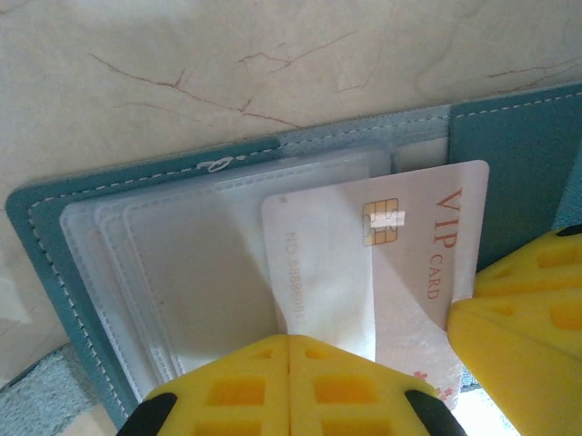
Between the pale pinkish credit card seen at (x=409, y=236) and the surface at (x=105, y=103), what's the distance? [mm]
75 millimetres
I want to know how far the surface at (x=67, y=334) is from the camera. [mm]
85 millimetres
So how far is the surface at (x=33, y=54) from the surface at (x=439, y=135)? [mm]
92 millimetres
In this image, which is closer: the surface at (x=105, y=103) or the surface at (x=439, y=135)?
the surface at (x=105, y=103)
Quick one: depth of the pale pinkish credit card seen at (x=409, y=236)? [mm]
88 millimetres
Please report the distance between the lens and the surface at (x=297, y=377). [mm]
68 millimetres
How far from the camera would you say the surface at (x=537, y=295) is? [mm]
85 millimetres
